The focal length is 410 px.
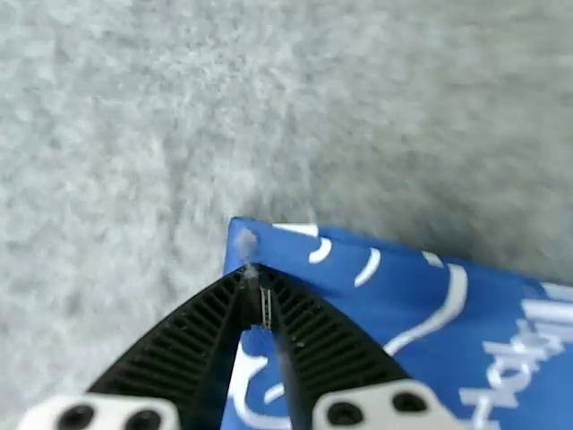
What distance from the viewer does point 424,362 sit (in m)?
0.129

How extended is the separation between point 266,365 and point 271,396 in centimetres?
1.1

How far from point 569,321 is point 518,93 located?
70 mm

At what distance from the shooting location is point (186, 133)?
0.120 meters

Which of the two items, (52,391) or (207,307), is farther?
(52,391)

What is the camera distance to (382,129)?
0.116 m

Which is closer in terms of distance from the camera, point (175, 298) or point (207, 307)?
point (207, 307)

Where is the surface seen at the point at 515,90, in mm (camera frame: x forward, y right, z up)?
(109, 64, 32)

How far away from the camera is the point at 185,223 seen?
0.128m

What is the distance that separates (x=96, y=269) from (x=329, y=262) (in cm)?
7.5

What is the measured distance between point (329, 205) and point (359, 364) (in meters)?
0.050

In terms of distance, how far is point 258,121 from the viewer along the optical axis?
0.118 meters

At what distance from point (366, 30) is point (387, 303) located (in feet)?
0.256

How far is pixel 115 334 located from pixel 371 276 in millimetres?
87

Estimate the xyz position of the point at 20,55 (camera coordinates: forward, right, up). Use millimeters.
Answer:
(112, -71, 43)

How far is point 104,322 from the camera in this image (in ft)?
0.451

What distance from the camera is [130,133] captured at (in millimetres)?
120

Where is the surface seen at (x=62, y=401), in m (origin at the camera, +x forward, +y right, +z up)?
(0.074, -0.039, -0.035)

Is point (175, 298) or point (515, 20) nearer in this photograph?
point (515, 20)

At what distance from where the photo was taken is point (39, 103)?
117mm

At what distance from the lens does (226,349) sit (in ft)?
0.338
